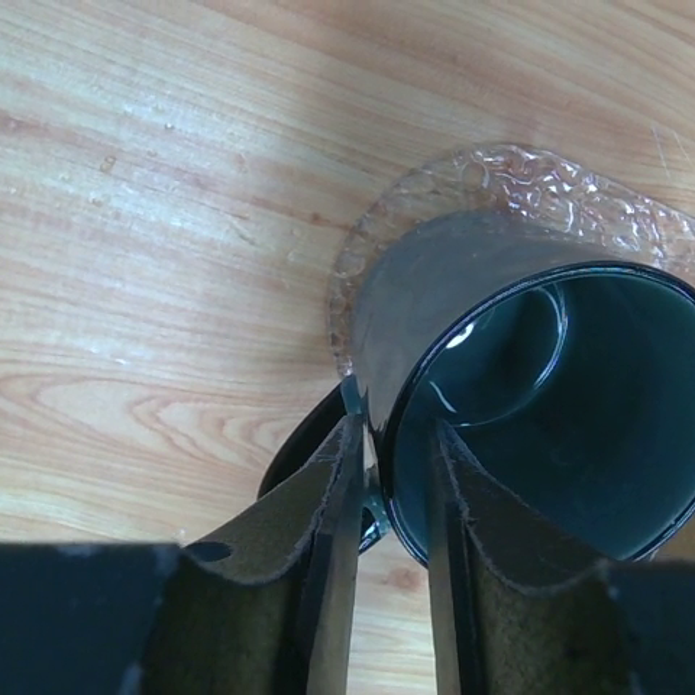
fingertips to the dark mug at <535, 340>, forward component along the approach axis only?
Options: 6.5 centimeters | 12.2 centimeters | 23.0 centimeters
6.5 centimeters

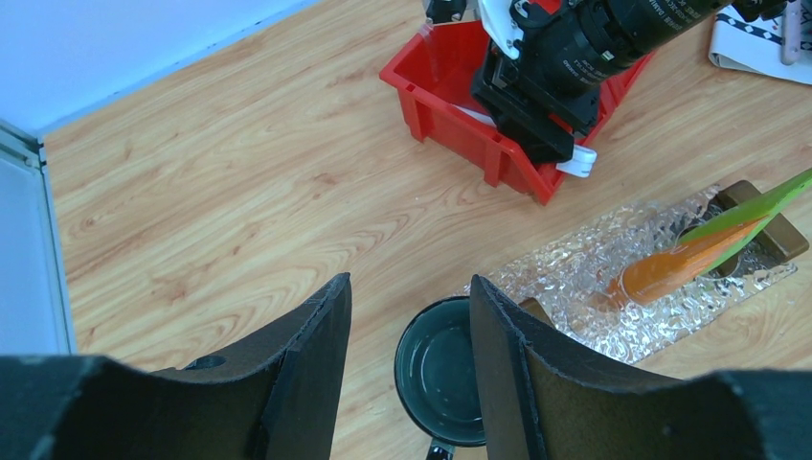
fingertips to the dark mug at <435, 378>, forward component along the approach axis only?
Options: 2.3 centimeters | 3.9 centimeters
3.9 centimeters

